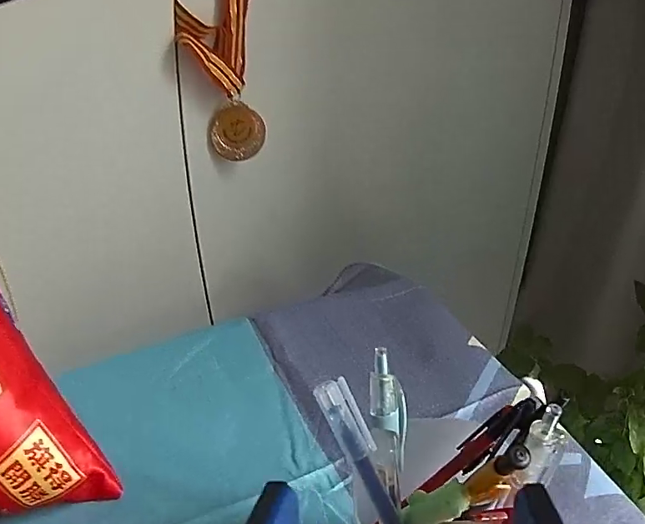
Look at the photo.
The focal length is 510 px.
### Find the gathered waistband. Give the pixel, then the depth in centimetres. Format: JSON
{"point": null, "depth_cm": null}

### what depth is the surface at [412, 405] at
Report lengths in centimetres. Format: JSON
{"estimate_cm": 33.4}

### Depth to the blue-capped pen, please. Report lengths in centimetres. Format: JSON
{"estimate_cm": 18.5}

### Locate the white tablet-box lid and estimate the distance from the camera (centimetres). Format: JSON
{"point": null, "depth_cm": null}

